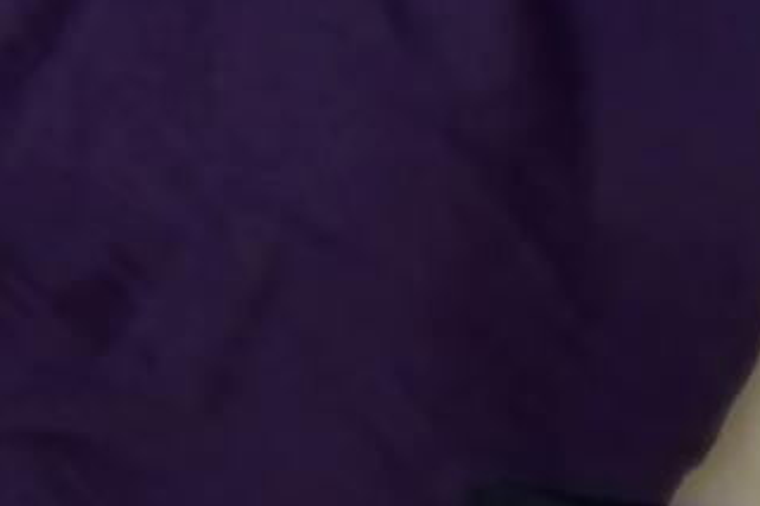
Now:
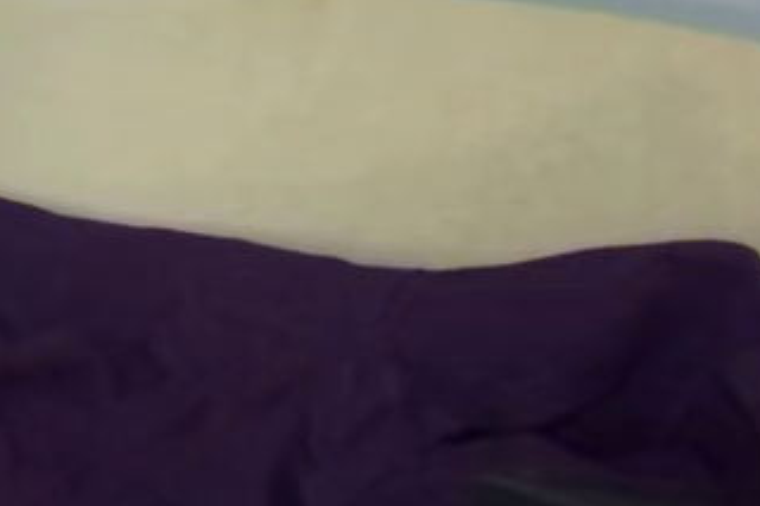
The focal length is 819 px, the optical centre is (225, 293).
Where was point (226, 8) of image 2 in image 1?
out of view
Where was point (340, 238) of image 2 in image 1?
out of view
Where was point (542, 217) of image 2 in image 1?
out of view
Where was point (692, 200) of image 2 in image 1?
out of view
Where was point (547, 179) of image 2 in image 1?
out of view
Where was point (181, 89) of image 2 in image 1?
out of view
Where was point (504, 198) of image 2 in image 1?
out of view
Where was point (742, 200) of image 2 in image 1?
out of view
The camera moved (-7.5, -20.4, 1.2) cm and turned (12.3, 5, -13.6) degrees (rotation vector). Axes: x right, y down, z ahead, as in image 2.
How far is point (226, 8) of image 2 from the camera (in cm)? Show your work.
Match in image 1: out of view, so can't triangulate
Depth by eye ≈ 37.9 cm
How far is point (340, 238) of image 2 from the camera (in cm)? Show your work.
Match in image 1: out of view, so can't triangulate
Depth by eye ≈ 31.2 cm
